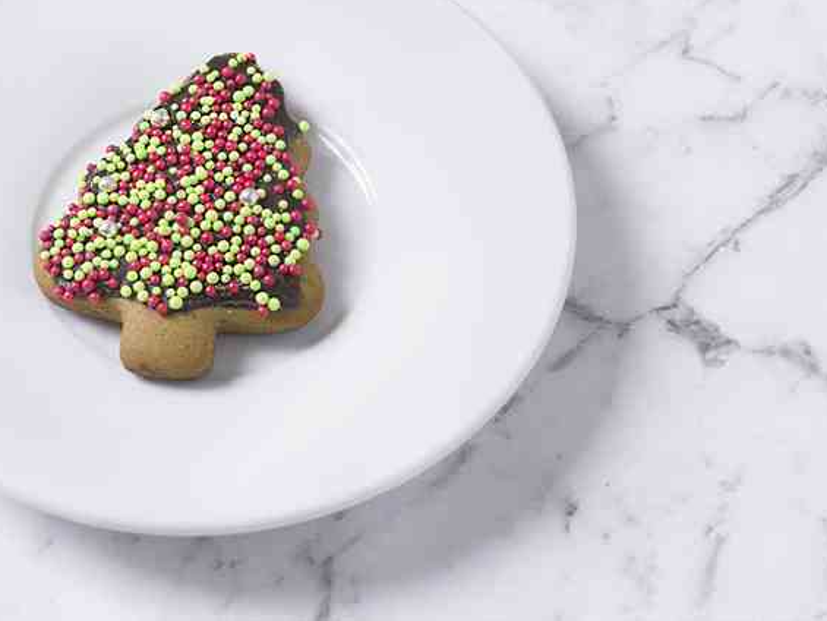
Is the plate rim @ (248, 525) less than 100 cm away from where the picture was taken?
a) Yes b) No

a

distance camera the christmas tree shaped cookie @ (192, 223)
a) 15.8 cm b) 68.3 cm c) 32.9 cm d) 7.6 cm

b

In three-dimensional space, how far apart are the christmas tree shaped cookie @ (192, 223) and the plate rim @ (248, 525)?
a) 9.0 cm b) 4.6 cm

a

Can you tell how far the small white plate @ (382, 254) is from the camera?
a) 69.3 cm b) 145.8 cm c) 15.7 cm d) 33.0 cm

a

